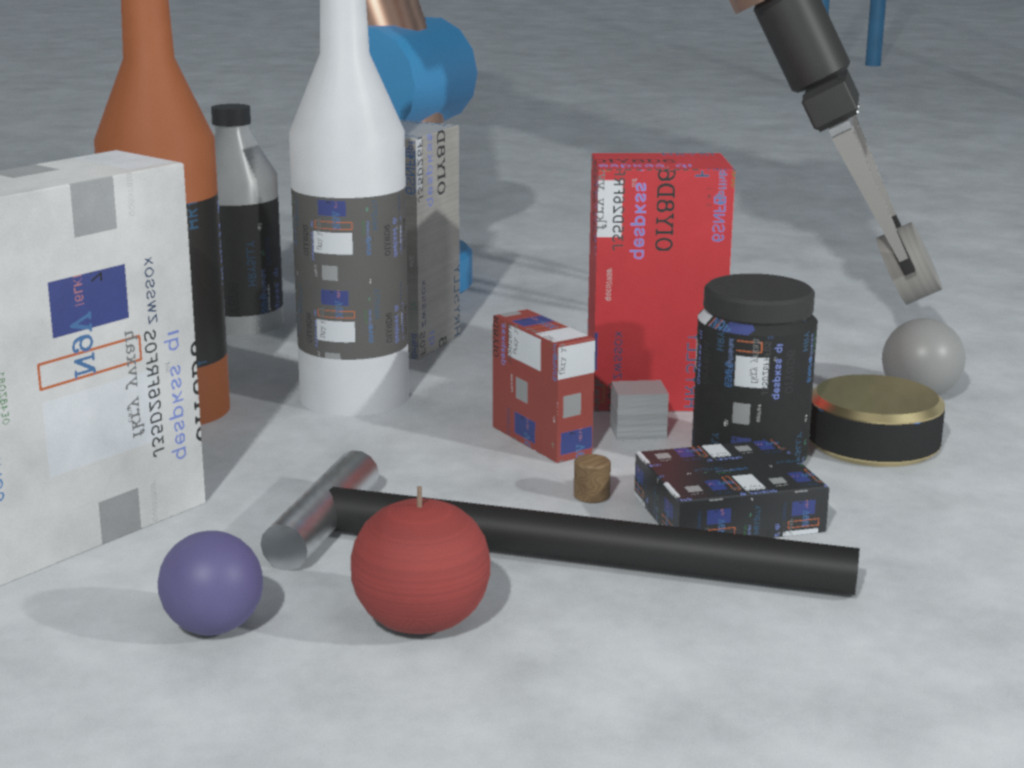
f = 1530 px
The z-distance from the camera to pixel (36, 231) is 0.77 meters.
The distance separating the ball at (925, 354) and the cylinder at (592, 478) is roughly 0.29 meters.
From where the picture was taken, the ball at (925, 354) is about 1.04 meters away.
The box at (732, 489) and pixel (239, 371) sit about 0.43 meters from each other.
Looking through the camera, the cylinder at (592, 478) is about 0.90 meters away.
